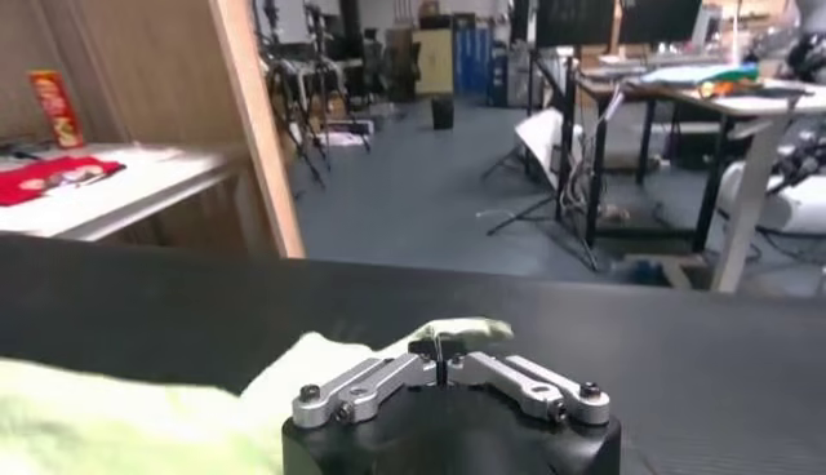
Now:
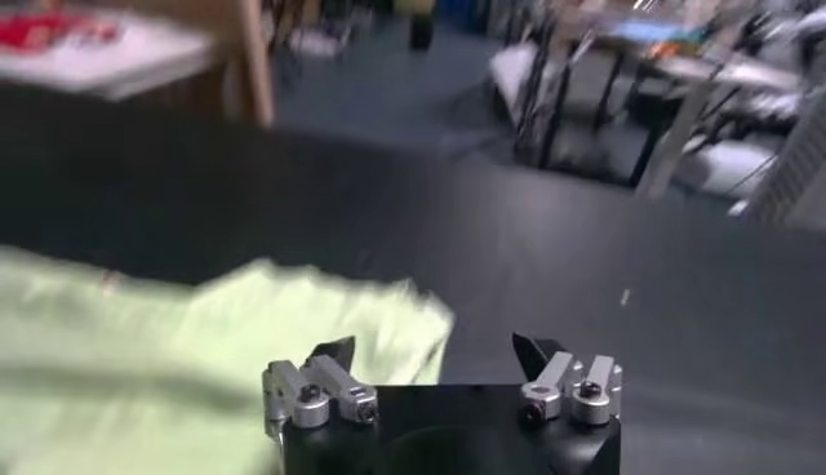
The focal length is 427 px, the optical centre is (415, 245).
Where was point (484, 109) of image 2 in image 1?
[517, 176]
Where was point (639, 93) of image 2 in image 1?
[682, 135]
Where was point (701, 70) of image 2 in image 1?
[773, 101]
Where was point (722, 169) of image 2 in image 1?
[805, 206]
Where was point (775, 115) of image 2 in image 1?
out of view
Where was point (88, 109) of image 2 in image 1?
[41, 270]
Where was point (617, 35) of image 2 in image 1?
[655, 83]
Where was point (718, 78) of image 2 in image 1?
[799, 107]
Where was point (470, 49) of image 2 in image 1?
[493, 121]
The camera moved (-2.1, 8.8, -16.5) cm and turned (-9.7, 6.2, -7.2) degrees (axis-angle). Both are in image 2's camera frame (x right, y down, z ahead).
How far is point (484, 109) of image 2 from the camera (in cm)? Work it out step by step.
Match in image 1: (517, 176)
Lens distortion: small
With the camera's turn undone = (517, 176) rotated by (9.7, -6.2, 7.2) degrees = (485, 112)
Parallax in y = 112 − 109 = 3 px, too small to triangulate
Depth by eye ≈ 328.5 cm
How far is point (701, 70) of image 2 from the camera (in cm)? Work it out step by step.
Match in image 1: (773, 101)
Lens distortion: small
With the camera's turn undone = (773, 101) rotated by (9.7, -6.2, 7.2) degrees = (738, 75)
Parallax in x = 738 − 701 = 37 px
Pixels from centre = 738 − 415 = 323 px
Depth = (focal length × move right − pixels from centre × move ahead) / parallax = (427 × (-2.1) − 323 × (-16.5)) / 37 = (-896.7 − (-5329.5)) / 37 = 4432.8 / 37 = 119.8 cm
